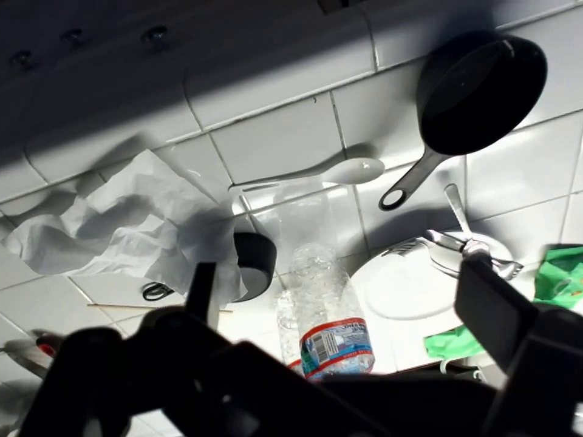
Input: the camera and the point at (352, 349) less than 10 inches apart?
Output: no
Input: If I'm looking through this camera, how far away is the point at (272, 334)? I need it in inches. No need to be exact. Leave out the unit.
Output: 24
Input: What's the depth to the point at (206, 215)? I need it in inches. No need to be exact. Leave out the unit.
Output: 18
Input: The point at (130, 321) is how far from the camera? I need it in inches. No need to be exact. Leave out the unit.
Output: 22
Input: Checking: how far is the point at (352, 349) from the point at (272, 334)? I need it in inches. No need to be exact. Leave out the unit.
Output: 9
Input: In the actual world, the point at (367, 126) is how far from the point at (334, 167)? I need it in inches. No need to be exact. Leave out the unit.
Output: 2
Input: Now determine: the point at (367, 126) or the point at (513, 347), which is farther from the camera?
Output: point at (367, 126)
